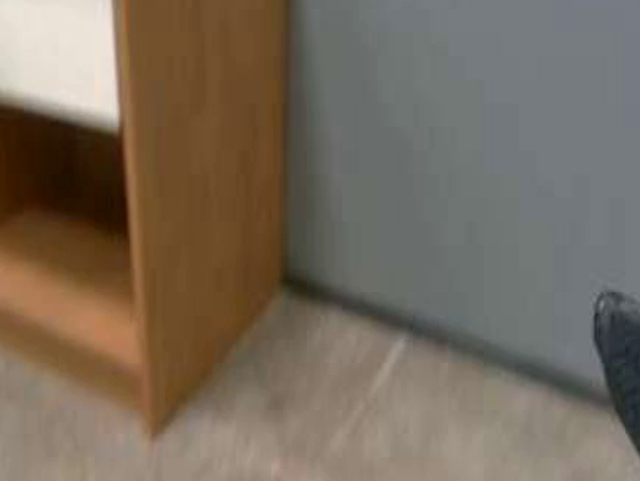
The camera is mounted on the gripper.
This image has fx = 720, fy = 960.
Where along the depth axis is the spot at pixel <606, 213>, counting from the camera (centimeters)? Looks like 78.4 centimeters.
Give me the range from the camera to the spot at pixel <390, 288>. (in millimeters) The depth is 938 millimeters.
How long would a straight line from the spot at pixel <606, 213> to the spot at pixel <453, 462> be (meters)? About 0.250 meters apart.
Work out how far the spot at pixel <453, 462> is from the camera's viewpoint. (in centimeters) 76.2 centimeters, roughly.
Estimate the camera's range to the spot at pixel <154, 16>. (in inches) The camera is 26.0 inches from the spot at pixel <154, 16>.
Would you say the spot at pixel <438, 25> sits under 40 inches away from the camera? Yes
